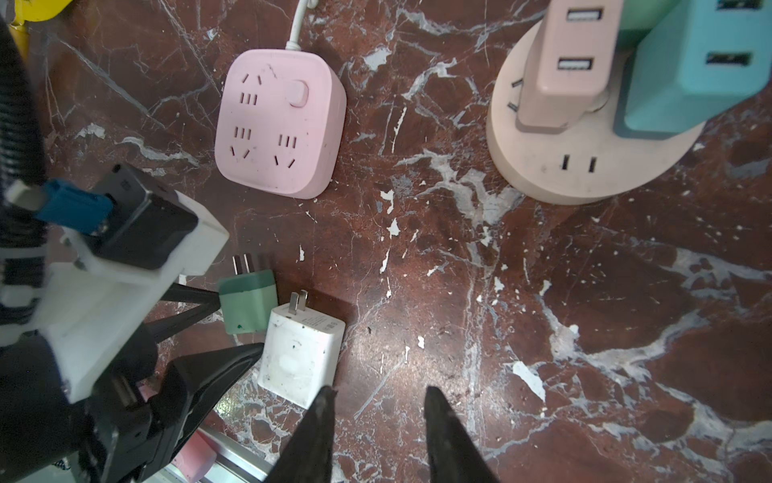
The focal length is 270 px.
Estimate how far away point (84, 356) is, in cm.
11.9
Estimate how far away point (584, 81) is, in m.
0.109
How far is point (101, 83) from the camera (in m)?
0.309
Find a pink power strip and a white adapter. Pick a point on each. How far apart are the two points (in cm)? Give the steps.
Pink power strip: at (280, 125), depth ≈ 20.3 cm
White adapter: at (300, 355), depth ≈ 19.8 cm
Difference in the image plane ≈ 15.9 cm
Depth difference = 20.3 - 19.8 = 0.5 cm
Straight-line distance = sqrt(difference in the image plane^2 + depth difference^2) = sqrt(15.9^2 + 0.5^2) = 15.9 cm
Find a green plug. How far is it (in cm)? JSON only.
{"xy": [248, 306], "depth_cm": 21.8}
